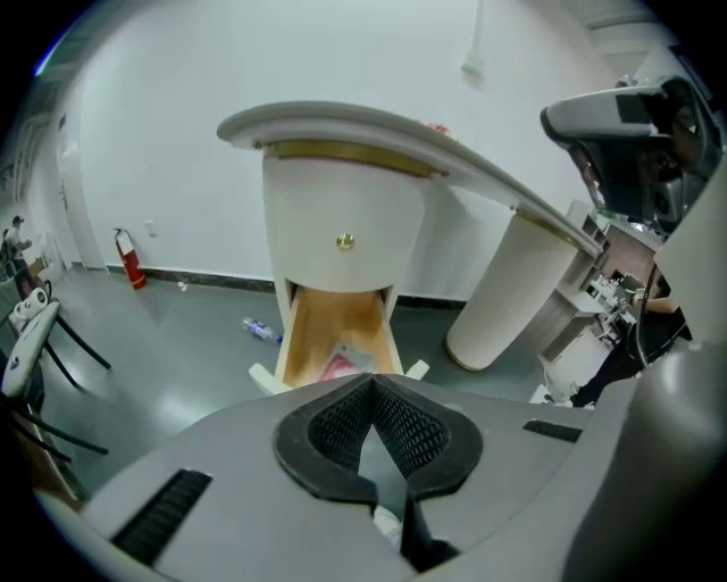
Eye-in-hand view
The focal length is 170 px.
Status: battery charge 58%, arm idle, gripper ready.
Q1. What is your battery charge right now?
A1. My battery charge is 58%.

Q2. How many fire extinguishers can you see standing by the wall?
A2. I can see one fire extinguisher.

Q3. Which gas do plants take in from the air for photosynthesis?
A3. Carbon dioxide.

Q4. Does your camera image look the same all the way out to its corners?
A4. No, the view is a wide fisheye one, and the corners are dark.

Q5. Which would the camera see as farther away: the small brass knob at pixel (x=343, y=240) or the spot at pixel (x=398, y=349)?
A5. spot at pixel (x=398, y=349)

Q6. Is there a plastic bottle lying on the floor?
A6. Yes, there is.

